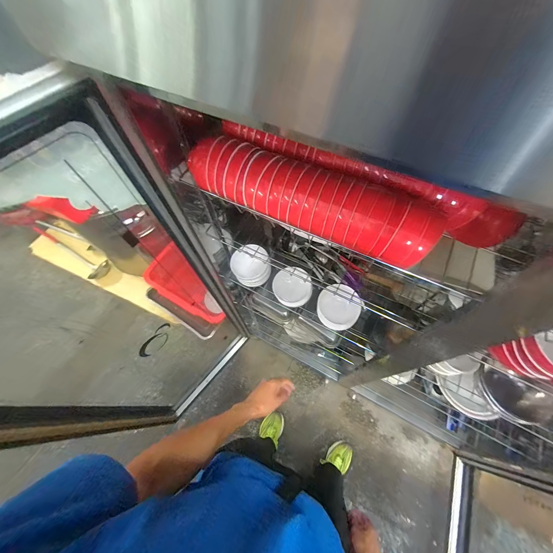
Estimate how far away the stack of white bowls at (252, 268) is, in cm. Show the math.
Edge pixels: (250, 244), (250, 287)
Physical size ≈ 14.8 cm
Size in pixels = 287 − 244 = 43 px
Focal length ≈ 250 px
Distance from the camera = focal length × physical size ÷ size in pixels = 250 × 14.8 ÷ 43 = 86.0 cm
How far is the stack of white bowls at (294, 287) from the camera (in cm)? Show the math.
Edge pixels: (291, 266), (291, 308)
Physical size ≈ 13.5 cm
Size in pixels = 308 − 266 = 42 px
Distance from the camera = focal length × physical size ÷ size in pixels = 250 × 13.5 ÷ 42 = 80.4 cm
